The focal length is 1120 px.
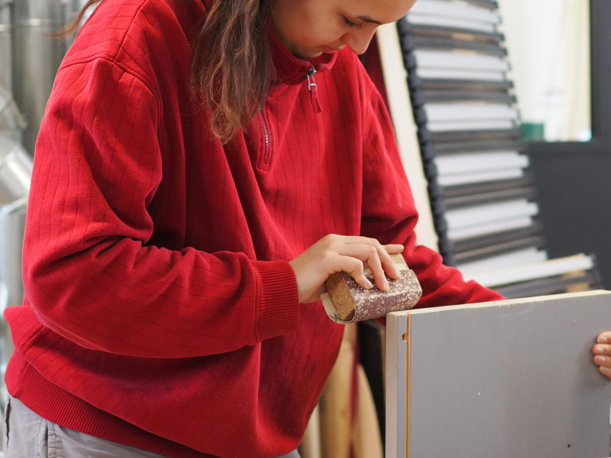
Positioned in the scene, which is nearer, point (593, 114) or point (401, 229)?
point (401, 229)

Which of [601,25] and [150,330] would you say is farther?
[601,25]

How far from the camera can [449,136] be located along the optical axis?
2.63m

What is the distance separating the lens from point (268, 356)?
4.69ft

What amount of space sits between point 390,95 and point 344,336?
566 mm

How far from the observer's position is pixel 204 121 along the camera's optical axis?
1.30 metres

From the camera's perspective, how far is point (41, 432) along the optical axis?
134cm

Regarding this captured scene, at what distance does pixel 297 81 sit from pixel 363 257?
271mm

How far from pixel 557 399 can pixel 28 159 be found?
1.49 m

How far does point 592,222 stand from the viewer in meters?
3.34

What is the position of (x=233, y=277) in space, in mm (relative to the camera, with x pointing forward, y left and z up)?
(1250, 79, -53)

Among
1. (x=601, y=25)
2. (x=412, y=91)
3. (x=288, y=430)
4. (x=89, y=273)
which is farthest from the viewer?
(x=601, y=25)

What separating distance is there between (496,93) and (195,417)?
5.64ft

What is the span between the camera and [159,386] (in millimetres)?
1304

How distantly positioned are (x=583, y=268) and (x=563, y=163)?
2.17 ft

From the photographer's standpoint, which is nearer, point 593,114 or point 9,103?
point 9,103

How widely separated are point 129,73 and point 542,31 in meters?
2.44

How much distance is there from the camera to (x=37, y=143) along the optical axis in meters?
1.22

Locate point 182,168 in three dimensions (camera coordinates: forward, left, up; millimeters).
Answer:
(1294, 140, 69)

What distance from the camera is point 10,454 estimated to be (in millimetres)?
1409

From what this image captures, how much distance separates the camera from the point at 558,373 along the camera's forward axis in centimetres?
144

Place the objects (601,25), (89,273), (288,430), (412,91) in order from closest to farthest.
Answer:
(89,273), (288,430), (412,91), (601,25)

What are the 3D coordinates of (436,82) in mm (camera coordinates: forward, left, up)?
(2638, -312, 349)
